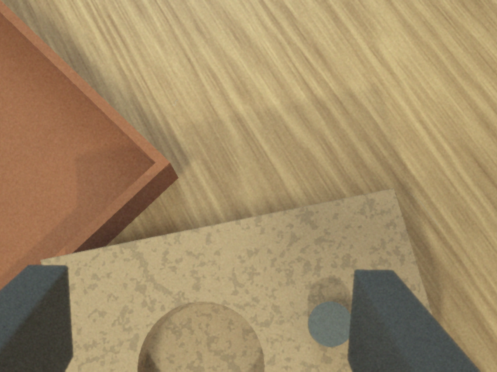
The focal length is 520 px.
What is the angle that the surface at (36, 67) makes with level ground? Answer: approx. 0°
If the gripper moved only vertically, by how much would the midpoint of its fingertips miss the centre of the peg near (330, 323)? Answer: approx. 0.033 metres
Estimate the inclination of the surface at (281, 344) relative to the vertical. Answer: approx. 90°
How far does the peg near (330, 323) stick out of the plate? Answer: approx. 0.007 metres
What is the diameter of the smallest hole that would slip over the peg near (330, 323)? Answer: approx. 0.016 metres
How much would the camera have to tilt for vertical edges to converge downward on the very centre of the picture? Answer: approx. 19°
